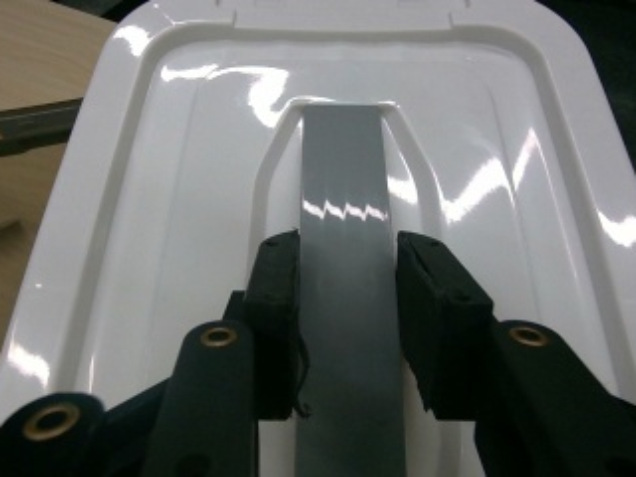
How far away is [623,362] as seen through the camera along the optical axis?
107 mm

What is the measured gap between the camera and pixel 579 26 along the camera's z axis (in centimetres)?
177.7

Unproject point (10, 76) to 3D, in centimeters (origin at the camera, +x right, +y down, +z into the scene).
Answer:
(-34.4, -18.2, 47.5)

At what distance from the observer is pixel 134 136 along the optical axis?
172 mm

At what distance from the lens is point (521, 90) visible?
180 mm

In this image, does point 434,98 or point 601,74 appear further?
point 601,74

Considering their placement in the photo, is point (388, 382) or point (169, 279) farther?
point (169, 279)

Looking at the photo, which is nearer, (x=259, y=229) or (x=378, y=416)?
(x=378, y=416)

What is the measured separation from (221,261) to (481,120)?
0.116 meters

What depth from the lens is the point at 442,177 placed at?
0.162 meters

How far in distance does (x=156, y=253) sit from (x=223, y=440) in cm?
10.9

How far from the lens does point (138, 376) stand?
120 millimetres

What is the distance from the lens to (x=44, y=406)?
0.189ft

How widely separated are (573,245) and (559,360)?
0.300 feet

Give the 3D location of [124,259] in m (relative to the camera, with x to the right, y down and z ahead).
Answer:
(-0.066, 0.007, 0.146)

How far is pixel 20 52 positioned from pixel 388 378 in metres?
0.600

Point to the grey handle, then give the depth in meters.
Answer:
(346, 213), 0.125 meters

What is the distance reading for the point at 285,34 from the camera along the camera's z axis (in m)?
0.190
